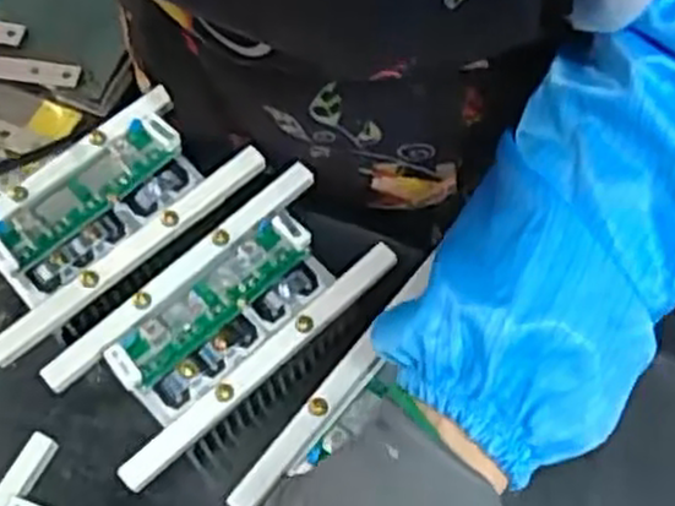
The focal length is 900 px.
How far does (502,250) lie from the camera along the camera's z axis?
33.7cm

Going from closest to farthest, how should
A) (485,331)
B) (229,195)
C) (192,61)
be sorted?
1. (485,331)
2. (192,61)
3. (229,195)

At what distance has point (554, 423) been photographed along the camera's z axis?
0.328 meters

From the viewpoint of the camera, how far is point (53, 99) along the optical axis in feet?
1.962

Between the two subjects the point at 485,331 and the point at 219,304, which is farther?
the point at 219,304

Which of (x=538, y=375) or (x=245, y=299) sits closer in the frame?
(x=538, y=375)

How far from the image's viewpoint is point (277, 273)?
1.594 feet

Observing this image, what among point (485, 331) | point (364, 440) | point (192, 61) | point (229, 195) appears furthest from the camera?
point (229, 195)

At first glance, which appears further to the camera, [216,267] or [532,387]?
[216,267]

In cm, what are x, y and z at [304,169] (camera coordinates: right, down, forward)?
(-1.9, -4.7, 51.0)

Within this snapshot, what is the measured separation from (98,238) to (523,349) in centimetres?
27.0

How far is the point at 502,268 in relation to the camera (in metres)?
0.329

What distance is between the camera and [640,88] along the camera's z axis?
315mm

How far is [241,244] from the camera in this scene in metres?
0.489

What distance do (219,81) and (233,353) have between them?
0.142 metres

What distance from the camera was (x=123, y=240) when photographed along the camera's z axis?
49.6cm

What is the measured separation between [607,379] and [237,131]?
259 millimetres

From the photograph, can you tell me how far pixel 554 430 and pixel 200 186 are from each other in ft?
0.846

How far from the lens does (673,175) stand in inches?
12.70

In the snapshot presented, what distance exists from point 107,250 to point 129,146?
6.1cm

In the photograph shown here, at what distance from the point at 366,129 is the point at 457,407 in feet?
0.550

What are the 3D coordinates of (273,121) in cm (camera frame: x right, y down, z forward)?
(-3.3, -6.9, 46.9)

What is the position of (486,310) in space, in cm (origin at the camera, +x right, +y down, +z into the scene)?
(5.3, 2.0, 31.9)
